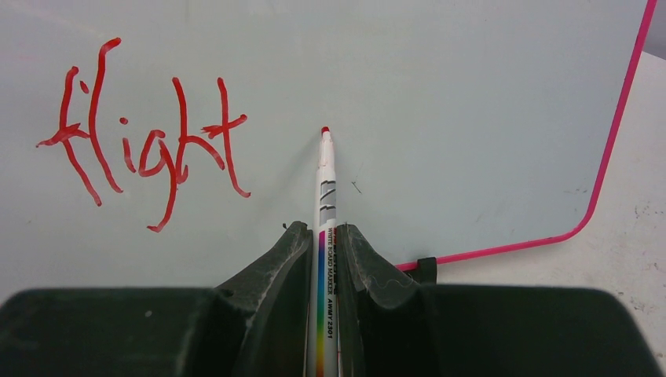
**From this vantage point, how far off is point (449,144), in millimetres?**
210

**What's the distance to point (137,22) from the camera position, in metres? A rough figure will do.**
0.16

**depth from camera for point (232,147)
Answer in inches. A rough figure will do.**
7

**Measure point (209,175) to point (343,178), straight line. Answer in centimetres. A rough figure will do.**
8

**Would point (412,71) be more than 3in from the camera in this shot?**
Yes.

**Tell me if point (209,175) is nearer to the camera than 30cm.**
Yes.

